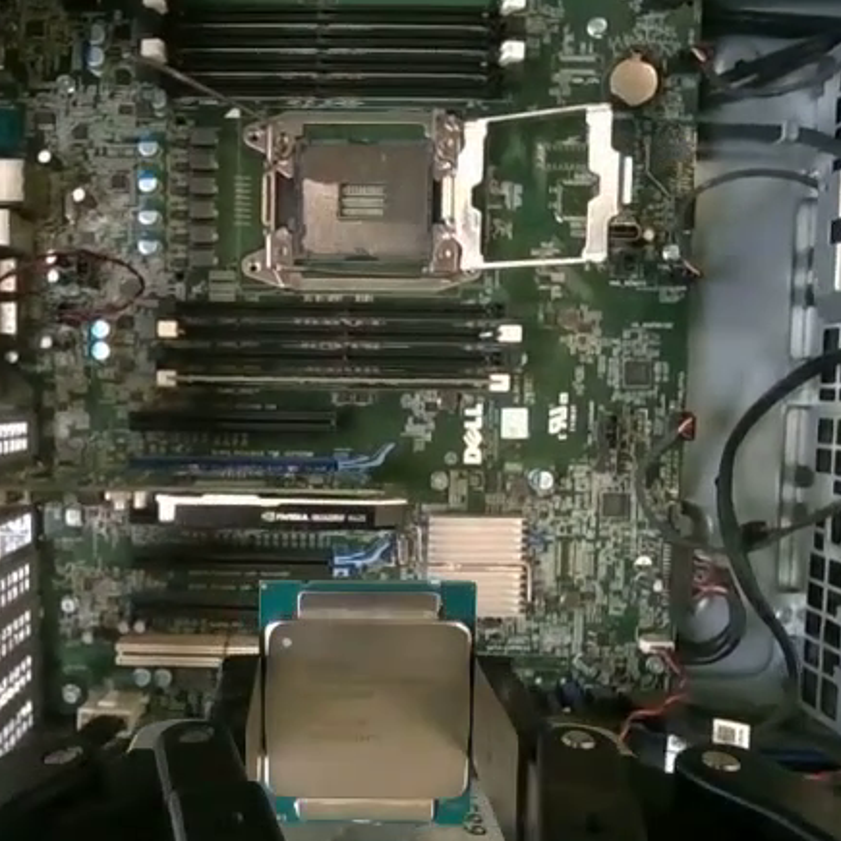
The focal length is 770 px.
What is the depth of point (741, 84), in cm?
33.8
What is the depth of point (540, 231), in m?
0.331
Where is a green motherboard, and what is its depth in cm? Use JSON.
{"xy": [600, 443], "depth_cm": 33.8}
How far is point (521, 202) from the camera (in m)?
0.330
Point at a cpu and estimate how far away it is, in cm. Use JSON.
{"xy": [370, 708], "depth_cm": 15.9}
